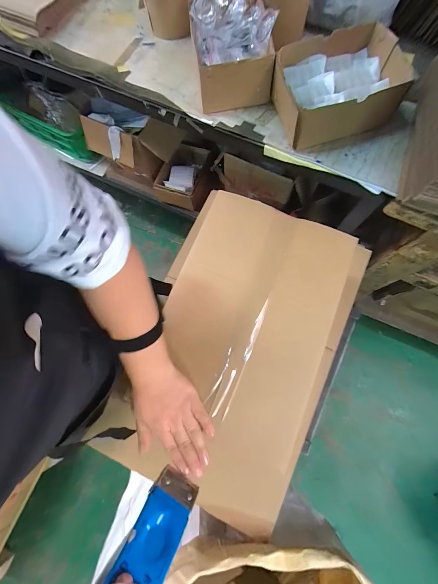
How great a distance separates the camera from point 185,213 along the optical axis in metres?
0.997

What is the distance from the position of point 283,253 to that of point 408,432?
1132 millimetres

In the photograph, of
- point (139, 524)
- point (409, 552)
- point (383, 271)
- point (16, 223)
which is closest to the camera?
point (16, 223)

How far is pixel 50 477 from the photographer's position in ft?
3.574

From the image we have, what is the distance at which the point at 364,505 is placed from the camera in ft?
3.452

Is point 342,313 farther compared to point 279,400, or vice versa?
point 342,313

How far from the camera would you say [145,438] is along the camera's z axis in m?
0.364

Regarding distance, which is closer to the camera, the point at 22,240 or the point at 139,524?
the point at 22,240

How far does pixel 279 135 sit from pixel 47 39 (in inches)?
23.43

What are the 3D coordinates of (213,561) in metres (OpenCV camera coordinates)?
(-0.009, 0.467, 0.440)

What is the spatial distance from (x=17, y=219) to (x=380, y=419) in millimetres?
1359

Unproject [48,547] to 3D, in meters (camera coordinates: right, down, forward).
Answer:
(-0.697, 1.041, 1.038)

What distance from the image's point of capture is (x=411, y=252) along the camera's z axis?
1.967ft

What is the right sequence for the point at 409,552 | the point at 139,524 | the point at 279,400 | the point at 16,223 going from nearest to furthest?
the point at 16,223 → the point at 139,524 → the point at 279,400 → the point at 409,552

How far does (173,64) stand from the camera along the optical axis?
0.579m

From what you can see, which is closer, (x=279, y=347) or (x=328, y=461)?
(x=279, y=347)

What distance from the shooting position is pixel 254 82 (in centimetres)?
49.5

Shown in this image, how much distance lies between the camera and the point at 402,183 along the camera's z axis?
46.6 cm

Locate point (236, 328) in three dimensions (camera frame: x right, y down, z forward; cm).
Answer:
(3.0, 6.2, 43.4)

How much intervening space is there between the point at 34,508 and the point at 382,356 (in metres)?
1.611

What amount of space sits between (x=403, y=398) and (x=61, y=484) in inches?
59.00

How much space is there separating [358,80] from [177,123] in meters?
0.374

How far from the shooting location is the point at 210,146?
0.919 meters
